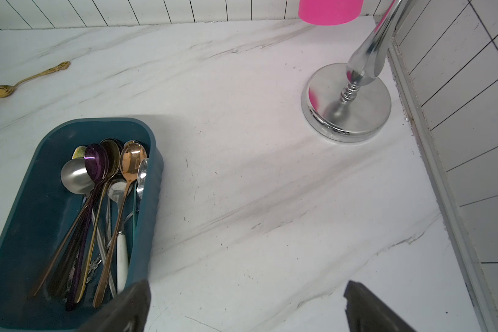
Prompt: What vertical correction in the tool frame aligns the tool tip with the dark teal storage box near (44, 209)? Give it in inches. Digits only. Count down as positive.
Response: 3.2

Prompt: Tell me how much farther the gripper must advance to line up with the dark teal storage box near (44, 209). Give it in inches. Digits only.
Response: 6.8

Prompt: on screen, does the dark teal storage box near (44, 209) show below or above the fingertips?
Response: above

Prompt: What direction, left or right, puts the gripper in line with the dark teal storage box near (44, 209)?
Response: left

